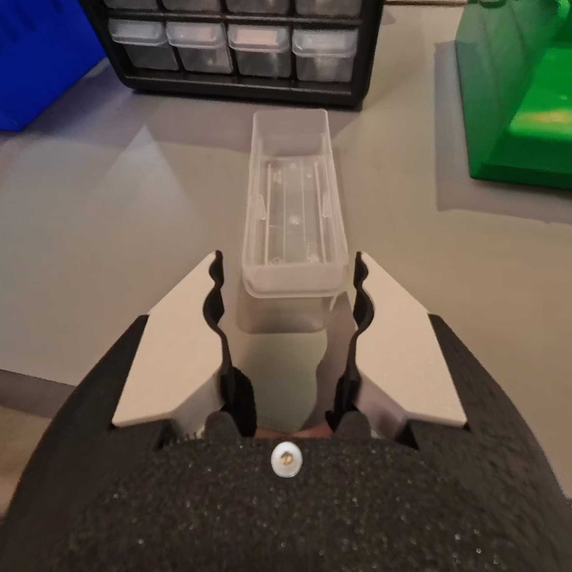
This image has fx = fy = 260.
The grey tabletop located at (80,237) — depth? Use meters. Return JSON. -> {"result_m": 0.202}
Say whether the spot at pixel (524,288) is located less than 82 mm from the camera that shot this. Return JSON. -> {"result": false}
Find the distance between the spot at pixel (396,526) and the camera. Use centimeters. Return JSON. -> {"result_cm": 4.2}
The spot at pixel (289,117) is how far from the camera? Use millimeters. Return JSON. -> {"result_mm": 205}
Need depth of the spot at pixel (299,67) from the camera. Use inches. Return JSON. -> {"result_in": 9.6}
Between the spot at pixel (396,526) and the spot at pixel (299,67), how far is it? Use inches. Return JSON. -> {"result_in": 12.6}
